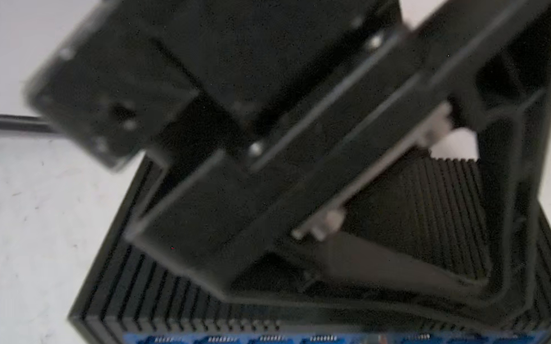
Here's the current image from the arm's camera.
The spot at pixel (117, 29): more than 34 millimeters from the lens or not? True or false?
true
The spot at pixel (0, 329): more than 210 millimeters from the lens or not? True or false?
false
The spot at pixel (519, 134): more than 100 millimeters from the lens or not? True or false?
false
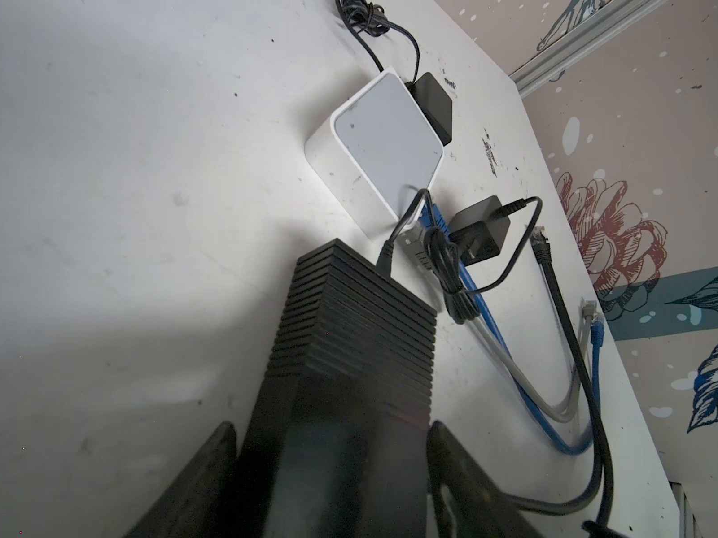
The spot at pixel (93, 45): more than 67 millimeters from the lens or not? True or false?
true
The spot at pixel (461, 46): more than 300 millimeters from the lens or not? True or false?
true
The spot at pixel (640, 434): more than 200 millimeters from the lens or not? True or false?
true
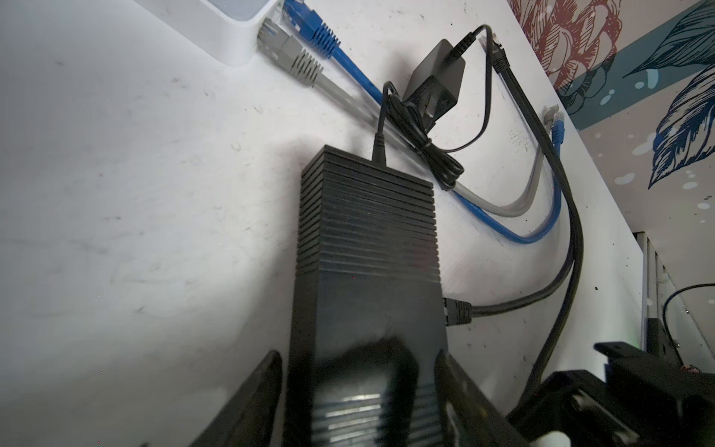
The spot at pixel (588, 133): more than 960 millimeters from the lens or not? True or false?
false
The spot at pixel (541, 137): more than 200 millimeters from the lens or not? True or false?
true
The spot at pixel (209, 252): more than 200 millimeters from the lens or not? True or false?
false
